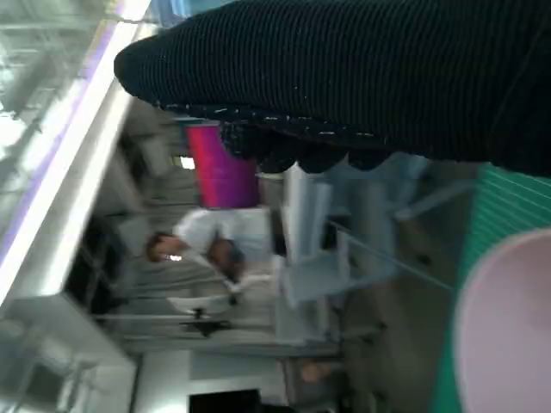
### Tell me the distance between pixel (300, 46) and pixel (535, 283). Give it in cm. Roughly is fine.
~25 centimetres.

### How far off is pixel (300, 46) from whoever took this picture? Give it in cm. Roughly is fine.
~6 centimetres.

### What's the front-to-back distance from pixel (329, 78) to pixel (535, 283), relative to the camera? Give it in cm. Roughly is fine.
~17 centimetres.

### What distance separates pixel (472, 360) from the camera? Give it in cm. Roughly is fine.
~25 centimetres.

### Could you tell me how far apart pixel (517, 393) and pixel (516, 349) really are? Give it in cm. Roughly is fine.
~3 centimetres.

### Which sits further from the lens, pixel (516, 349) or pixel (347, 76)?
Pixel (516, 349).

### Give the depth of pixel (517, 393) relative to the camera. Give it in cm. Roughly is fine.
~24 centimetres.

